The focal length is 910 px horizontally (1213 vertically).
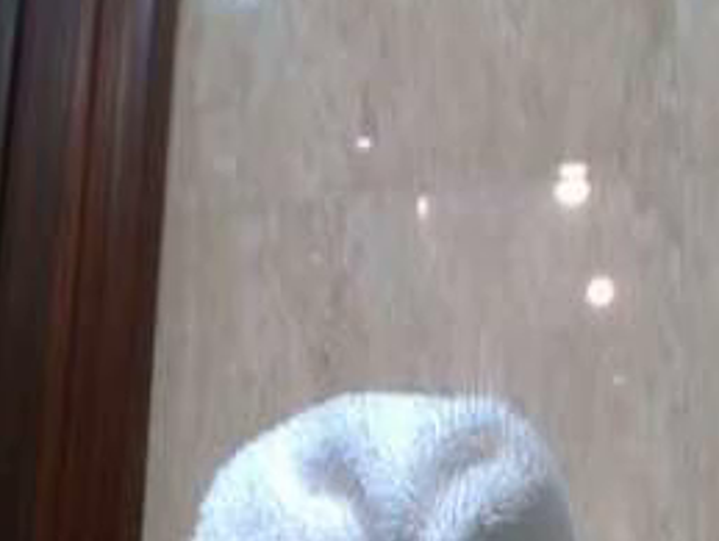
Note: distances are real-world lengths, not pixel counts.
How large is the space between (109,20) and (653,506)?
0.323m

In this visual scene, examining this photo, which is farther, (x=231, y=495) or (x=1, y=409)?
(x=1, y=409)

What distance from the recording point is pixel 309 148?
0.438 meters

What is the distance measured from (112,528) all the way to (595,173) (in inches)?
9.81

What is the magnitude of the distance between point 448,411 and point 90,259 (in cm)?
28.4

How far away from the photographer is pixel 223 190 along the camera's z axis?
1.473 ft

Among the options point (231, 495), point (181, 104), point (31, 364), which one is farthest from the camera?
point (31, 364)

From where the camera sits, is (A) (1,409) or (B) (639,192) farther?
(A) (1,409)

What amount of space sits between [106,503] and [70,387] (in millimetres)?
50

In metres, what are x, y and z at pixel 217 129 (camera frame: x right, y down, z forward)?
(-0.071, -0.053, 0.457)

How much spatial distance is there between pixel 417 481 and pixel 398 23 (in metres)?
0.265

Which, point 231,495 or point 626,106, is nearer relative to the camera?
point 231,495

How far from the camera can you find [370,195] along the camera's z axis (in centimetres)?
42.4

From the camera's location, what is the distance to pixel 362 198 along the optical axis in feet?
1.394

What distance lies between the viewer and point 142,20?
46.4cm

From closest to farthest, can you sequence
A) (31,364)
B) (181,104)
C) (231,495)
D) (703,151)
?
(231,495) < (703,151) < (181,104) < (31,364)

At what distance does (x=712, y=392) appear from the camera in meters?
0.359

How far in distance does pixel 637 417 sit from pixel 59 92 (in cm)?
42.7

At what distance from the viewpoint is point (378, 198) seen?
42.2cm

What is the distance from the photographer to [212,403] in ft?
1.405

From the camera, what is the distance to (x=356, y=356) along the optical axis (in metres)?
0.410

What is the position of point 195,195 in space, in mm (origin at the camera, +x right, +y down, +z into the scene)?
(-81, -28, 453)

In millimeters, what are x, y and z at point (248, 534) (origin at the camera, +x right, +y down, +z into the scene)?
(-27, 49, 224)
